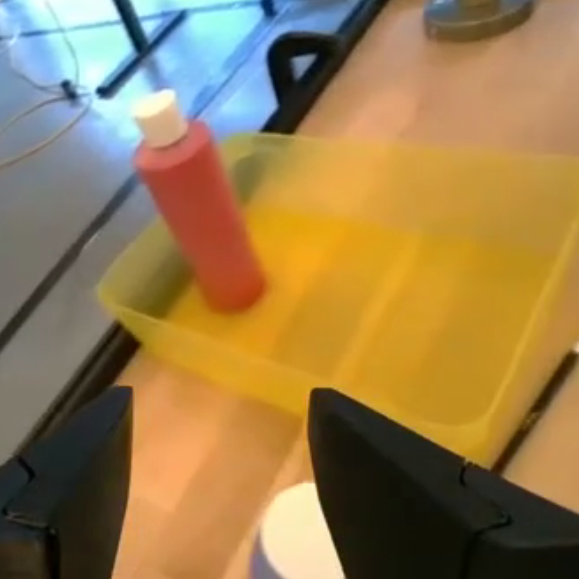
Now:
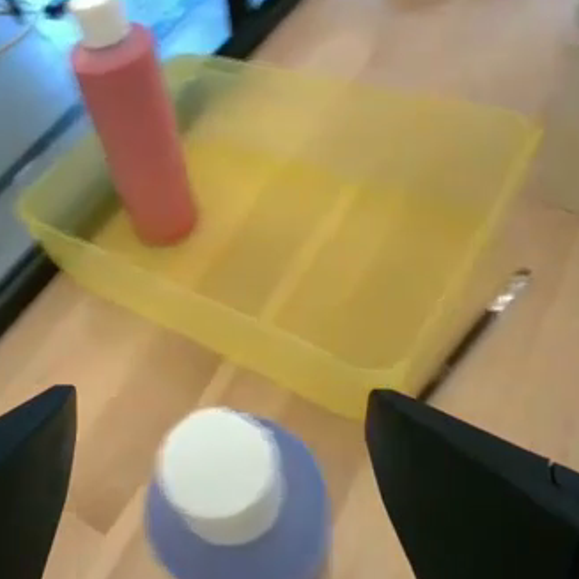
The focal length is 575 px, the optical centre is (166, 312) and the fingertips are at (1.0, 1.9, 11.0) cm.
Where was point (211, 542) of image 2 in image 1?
out of view
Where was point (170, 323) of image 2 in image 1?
[248, 390]
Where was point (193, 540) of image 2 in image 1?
out of view
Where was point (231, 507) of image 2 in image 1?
[326, 575]
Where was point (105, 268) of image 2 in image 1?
[182, 343]
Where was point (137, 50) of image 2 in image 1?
[196, 144]
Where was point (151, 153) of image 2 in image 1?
[216, 232]
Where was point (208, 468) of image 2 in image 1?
[302, 541]
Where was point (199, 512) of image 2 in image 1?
out of view
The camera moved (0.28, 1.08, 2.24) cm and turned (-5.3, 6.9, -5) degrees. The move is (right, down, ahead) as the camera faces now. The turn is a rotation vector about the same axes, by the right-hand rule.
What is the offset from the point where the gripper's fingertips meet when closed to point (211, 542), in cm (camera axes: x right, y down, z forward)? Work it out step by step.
Match in image 1: out of view, so can't triangulate
Estimated depth: about 13.4 cm
Right of the camera = (x - centre x) * depth / focal length = (211 - 166) * 13.4 / 575 = 1.0 cm
Down from the camera = (y - centre y) * depth / focal length = (542 - 312) * 13.4 / 575 = 5.4 cm
From the fingertips = (right, down, depth) - fingertips = (1.0, 5.4, 13.4) - (1.0, 1.9, 11.0) = (0.0, 3.5, 2.4) cm
If I closed now, would that point be between the fingertips? no
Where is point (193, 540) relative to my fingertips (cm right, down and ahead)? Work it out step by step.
Match in image 1: out of view, so can't triangulate
Estimated depth: about 13.5 cm
Right of the camera = (x - centre x) * depth / focal length = (193 - 166) * 13.5 / 575 = 0.6 cm
Down from the camera = (y - centre y) * depth / focal length = (540 - 312) * 13.5 / 575 = 5.4 cm
From the fingertips = (right, down, depth) - fingertips = (0.6, 5.4, 13.5) - (1.0, 1.9, 11.0) = (-0.4, 3.5, 2.5) cm
If I closed now, would that point be between the fingertips? no
